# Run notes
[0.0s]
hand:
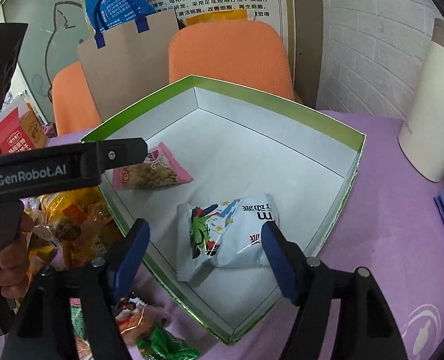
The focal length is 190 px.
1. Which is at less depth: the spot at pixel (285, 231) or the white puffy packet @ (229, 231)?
The white puffy packet @ (229, 231)
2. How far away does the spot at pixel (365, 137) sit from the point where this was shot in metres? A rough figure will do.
Roughly 0.15 m
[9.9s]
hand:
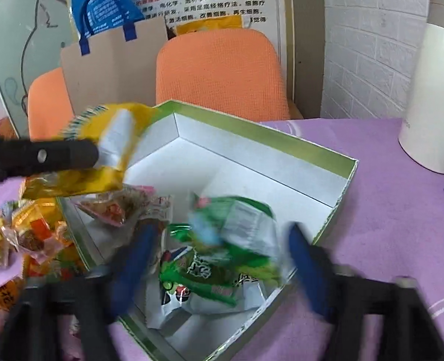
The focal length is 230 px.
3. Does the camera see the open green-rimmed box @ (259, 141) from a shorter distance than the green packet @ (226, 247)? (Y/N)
N
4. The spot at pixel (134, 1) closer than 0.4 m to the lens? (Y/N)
N
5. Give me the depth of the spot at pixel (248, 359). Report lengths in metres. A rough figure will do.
Roughly 0.13 m
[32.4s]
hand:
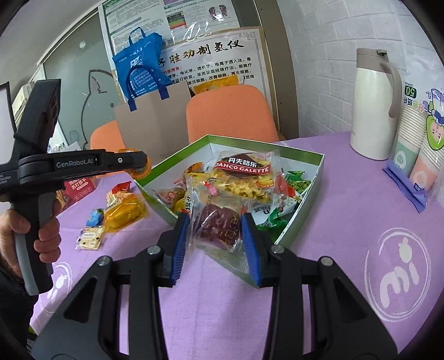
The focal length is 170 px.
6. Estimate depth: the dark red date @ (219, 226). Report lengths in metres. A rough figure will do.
Roughly 0.11 m
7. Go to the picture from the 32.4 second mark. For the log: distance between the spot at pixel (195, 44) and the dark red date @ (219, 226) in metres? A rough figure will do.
Roughly 1.00 m
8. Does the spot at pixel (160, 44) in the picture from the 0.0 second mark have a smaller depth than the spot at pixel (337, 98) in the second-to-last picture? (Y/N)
Y
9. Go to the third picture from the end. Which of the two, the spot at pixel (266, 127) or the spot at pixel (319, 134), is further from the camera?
The spot at pixel (266, 127)
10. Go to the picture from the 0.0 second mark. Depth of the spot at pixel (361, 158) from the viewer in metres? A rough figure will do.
Roughly 0.22 m
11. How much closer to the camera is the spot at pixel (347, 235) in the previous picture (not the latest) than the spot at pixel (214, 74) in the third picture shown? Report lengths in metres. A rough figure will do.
0.66 m
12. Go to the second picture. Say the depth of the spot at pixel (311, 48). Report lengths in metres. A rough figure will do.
Roughly 0.78 m
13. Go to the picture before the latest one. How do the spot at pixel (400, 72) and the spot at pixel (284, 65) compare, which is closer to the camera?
The spot at pixel (400, 72)
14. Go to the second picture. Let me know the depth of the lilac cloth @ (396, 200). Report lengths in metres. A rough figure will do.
Roughly 0.21 m
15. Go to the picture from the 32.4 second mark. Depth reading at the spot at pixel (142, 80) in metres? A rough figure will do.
Roughly 0.77 m
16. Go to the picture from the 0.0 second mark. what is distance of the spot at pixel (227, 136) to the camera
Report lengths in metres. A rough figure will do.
Roughly 0.27 m
